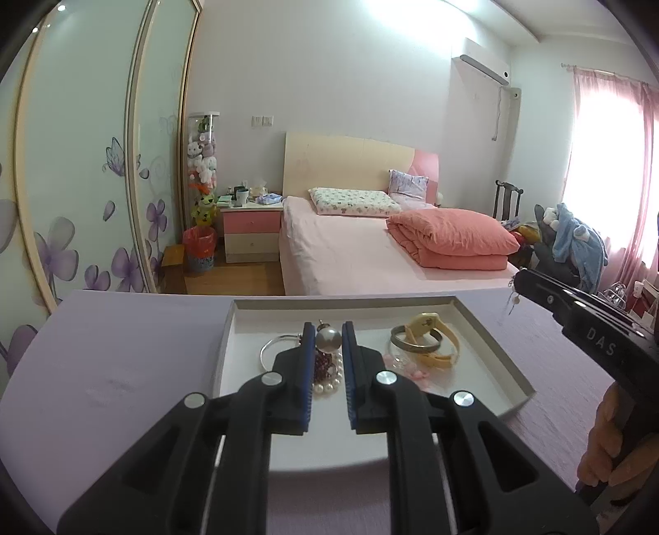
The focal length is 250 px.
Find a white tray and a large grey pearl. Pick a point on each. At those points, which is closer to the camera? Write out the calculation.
White tray: pixel (484, 370), depth ≈ 26.2 cm
Large grey pearl: pixel (328, 338), depth ≈ 12.6 cm
Compare the depths: 12.6 < 26.2
Answer: large grey pearl
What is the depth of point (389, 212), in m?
1.813
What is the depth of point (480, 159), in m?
2.332
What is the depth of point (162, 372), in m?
0.214
